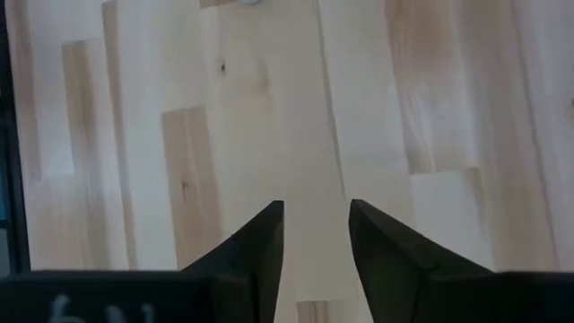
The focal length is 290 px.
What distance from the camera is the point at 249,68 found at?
0.21m

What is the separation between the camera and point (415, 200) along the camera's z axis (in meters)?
0.19

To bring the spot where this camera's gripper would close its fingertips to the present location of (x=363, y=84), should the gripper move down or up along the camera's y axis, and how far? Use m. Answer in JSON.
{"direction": "up", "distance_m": 0.071}

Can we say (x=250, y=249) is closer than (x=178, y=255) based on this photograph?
Yes

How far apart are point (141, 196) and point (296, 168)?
12.6 cm

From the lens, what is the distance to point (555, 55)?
17.6 centimetres

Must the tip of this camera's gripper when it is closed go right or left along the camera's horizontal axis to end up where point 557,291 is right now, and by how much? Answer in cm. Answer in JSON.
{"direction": "right", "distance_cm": 2.0}

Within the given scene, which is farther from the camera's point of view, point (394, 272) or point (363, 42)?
point (363, 42)

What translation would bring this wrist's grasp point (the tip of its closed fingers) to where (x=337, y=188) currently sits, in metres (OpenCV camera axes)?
(0.023, -0.001, 0.090)

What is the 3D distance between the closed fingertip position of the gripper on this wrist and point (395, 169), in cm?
10.3

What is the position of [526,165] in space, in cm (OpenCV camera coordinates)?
(14.6, 0.2, 17.8)

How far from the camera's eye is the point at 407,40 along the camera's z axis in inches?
7.56

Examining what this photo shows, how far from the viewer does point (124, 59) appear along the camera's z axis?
23.3 cm

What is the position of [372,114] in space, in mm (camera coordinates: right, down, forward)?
(56, -32, 196)

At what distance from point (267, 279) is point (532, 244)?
0.612 feet

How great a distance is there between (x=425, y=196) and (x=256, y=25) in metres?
0.17

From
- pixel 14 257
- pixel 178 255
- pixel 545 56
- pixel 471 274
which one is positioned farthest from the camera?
pixel 14 257

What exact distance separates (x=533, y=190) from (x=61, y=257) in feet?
1.16

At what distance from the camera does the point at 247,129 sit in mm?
212

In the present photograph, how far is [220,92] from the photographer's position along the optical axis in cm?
21.6

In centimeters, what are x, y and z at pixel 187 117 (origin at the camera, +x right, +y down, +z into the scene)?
(-7.7, -3.4, 22.1)

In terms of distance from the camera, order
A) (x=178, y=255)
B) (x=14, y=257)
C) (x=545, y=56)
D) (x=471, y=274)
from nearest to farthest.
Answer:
(x=471, y=274) < (x=545, y=56) < (x=178, y=255) < (x=14, y=257)

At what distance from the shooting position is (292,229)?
0.20 metres

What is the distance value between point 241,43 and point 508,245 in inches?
8.80

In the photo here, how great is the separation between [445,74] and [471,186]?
7.4 cm

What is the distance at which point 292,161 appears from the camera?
8.08 inches

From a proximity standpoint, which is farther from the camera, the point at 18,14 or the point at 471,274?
the point at 18,14
